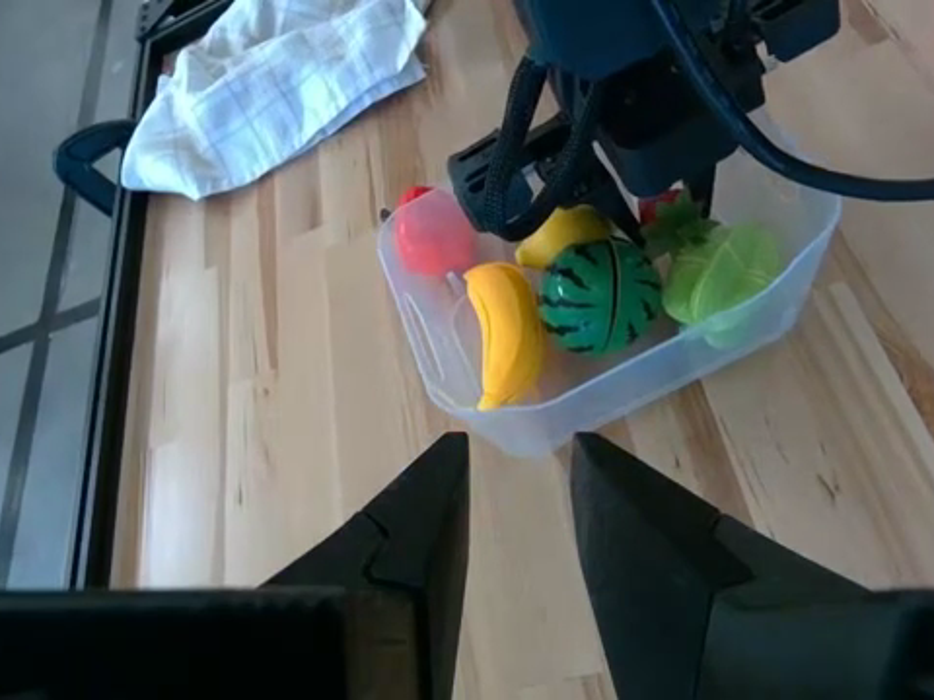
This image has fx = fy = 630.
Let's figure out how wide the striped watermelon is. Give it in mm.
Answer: 58 mm
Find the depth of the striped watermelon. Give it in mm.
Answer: 304 mm
